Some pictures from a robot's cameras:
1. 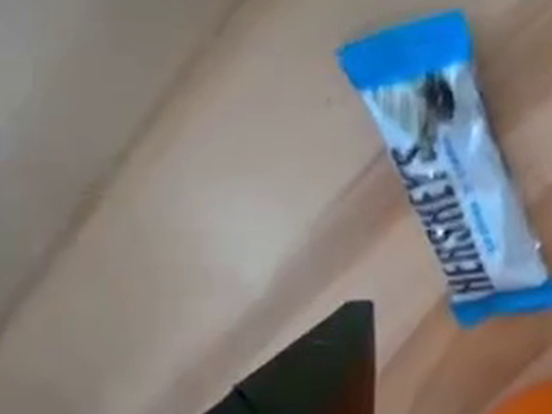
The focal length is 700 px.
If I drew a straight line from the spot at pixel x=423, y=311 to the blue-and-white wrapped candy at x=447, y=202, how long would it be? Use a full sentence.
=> The distance from the spot at pixel x=423, y=311 to the blue-and-white wrapped candy at x=447, y=202 is 0.046 metres.
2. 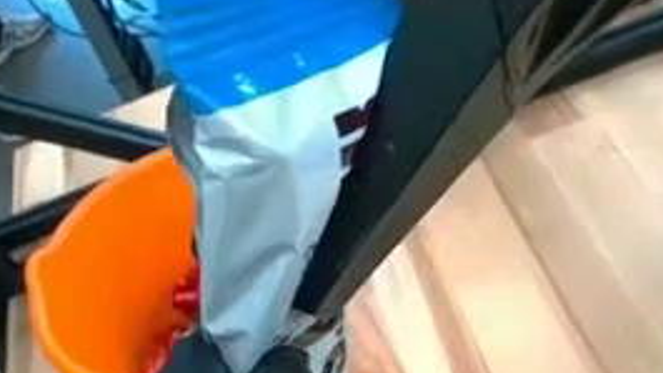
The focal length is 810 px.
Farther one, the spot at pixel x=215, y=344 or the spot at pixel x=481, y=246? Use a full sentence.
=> Between the spot at pixel x=215, y=344 and the spot at pixel x=481, y=246, the more distant from the lens is the spot at pixel x=481, y=246.
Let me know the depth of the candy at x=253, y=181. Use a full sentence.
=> Seen from the camera, the candy at x=253, y=181 lies at a depth of 0.083 metres.
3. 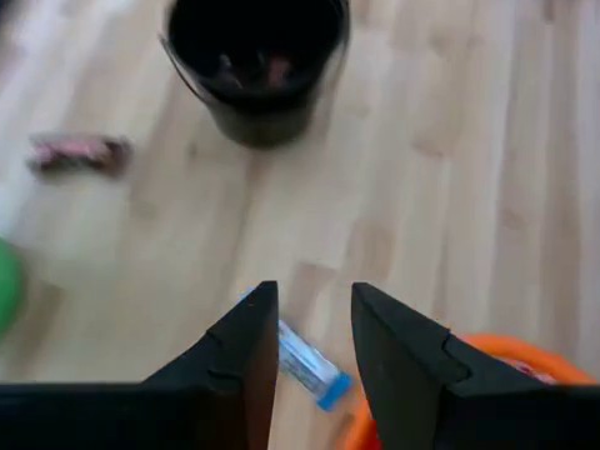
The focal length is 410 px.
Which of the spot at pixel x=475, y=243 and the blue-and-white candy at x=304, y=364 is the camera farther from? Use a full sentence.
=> Of the spot at pixel x=475, y=243 and the blue-and-white candy at x=304, y=364, the one sitting further away is the spot at pixel x=475, y=243.
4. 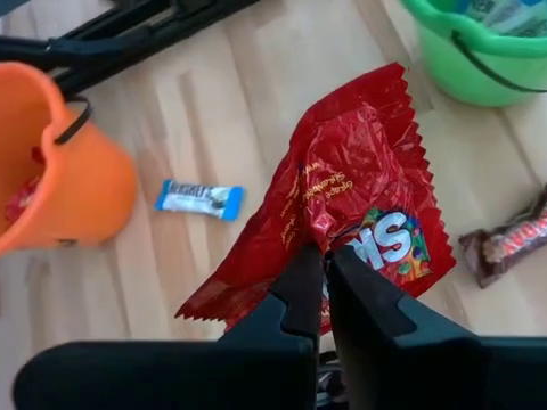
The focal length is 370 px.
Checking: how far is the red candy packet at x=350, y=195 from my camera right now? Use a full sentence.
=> Relative to the camera, the red candy packet at x=350, y=195 sits at a depth of 0.101 metres.
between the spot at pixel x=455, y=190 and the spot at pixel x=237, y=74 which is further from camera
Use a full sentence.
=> Seen from the camera, of the spot at pixel x=455, y=190 and the spot at pixel x=237, y=74 the further one is the spot at pixel x=237, y=74.
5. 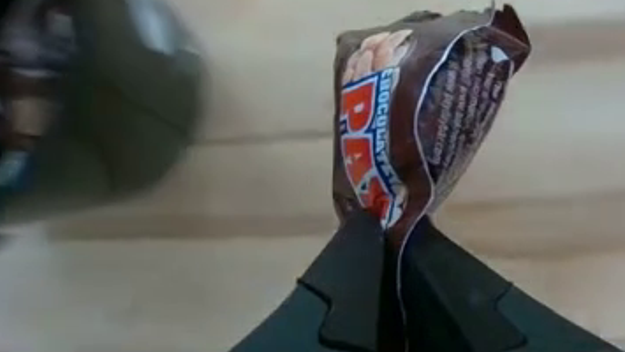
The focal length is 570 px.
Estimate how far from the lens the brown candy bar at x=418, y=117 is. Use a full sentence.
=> Relative to the camera, the brown candy bar at x=418, y=117 sits at a depth of 0.097 metres.
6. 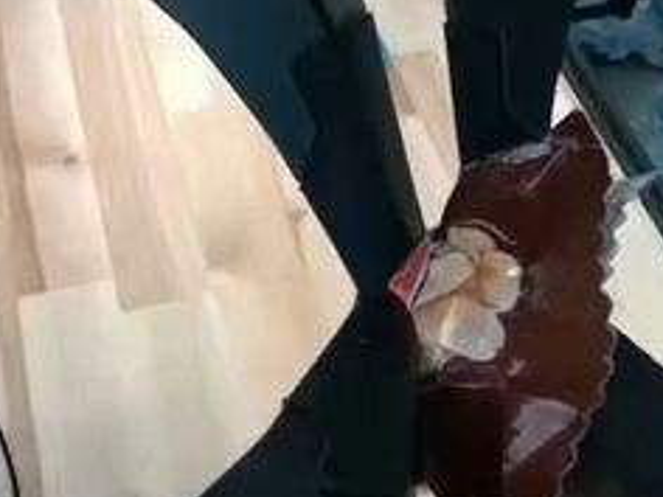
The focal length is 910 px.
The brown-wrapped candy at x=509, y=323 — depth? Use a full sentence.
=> The camera sees the brown-wrapped candy at x=509, y=323 at a depth of 0.086 metres.
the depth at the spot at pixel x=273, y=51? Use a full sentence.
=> The estimated depth of the spot at pixel x=273, y=51 from the camera is 0.106 metres.
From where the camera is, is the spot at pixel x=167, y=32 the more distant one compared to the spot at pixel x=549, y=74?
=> Yes.
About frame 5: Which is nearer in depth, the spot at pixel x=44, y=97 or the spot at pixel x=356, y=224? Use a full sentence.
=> Comparing the spot at pixel x=44, y=97 with the spot at pixel x=356, y=224, the nearer to the camera is the spot at pixel x=356, y=224.
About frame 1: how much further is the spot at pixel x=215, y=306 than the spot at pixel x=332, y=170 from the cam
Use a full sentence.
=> The difference in camera distance, the spot at pixel x=215, y=306 minus the spot at pixel x=332, y=170, is 0.031 metres.
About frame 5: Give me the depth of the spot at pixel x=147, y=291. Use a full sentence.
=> The spot at pixel x=147, y=291 is at a depth of 0.278 metres.
